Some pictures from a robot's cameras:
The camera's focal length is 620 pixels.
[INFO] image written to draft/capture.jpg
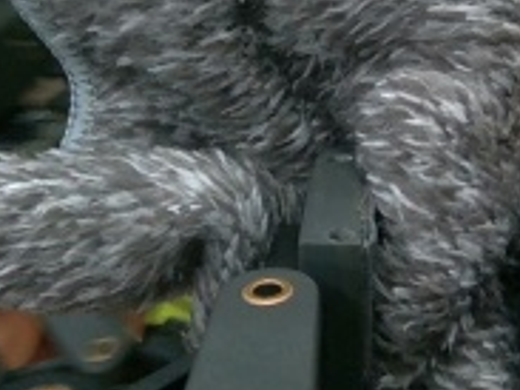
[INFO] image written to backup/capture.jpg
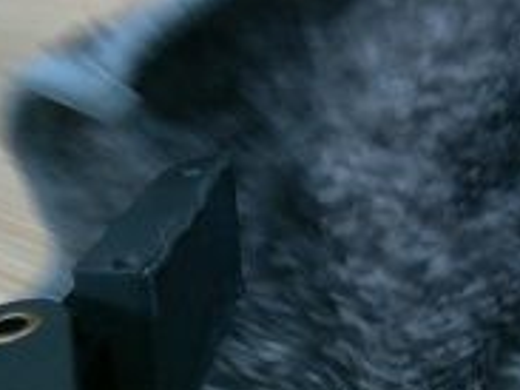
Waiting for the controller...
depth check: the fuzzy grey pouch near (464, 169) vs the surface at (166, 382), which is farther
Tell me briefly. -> My answer is the fuzzy grey pouch near (464, 169).
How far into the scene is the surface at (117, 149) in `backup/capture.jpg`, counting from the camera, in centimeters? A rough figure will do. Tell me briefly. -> 11 cm, roughly.
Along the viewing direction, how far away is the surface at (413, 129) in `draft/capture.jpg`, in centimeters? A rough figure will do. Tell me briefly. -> I'd say 8 cm.
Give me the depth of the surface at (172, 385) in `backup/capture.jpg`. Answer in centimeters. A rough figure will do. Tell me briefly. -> I'd estimate 8 cm.
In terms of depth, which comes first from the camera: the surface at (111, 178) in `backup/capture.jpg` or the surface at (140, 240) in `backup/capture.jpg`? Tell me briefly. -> The surface at (140, 240) in `backup/capture.jpg`, it seems.
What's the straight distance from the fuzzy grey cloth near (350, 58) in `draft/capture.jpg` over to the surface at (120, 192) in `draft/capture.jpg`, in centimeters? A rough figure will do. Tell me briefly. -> roughly 4 cm
